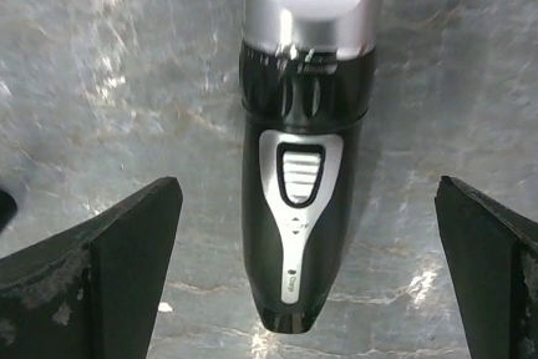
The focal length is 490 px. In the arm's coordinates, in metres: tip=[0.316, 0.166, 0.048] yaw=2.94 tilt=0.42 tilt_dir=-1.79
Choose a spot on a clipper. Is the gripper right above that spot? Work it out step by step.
Clipper: pixel (306, 33)
Going straight down, the gripper lands at: (307, 189)
Error right in the image ≈ 0.000 m
Error up in the image ≈ 0.049 m
Image right, in the arm's axes = (cos(yaw), sin(yaw)) = (cos(2.94), sin(2.94)) = (-0.980, 0.200)
Image up, in the arm's axes = (-sin(yaw), cos(yaw)) = (-0.200, -0.980)
Move = error right × image right + error up × image up = 0.000 × (-0.980, 0.200) + 0.049 × (-0.200, -0.980) = (-0.010, -0.048) m
Target = tip + move = (0.316, 0.166) + (-0.010, -0.048) = (0.306, 0.118) m
Distance to move = √((-0.010)² + (-0.048)²) = 0.049 m
Lined up (within 0.02 m)? 0.049 ≥ 0.02, so no
